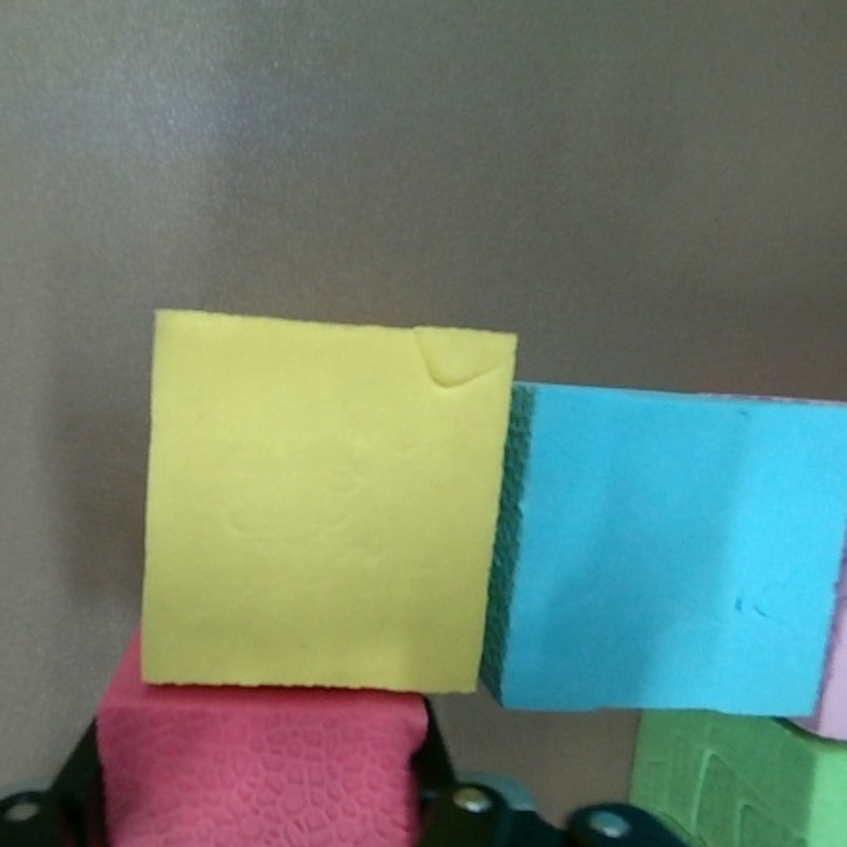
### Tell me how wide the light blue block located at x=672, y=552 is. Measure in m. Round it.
0.06 meters wide.

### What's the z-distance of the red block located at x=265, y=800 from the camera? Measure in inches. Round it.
The depth is 5 inches.

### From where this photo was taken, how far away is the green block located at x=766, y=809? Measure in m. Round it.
Close to 0.15 meters.

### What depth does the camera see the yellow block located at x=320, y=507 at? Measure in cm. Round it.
12 centimeters from the camera.

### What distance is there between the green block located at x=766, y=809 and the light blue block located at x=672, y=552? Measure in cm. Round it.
I get 6 centimeters.

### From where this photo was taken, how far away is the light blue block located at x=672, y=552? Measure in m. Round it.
Close to 0.13 meters.

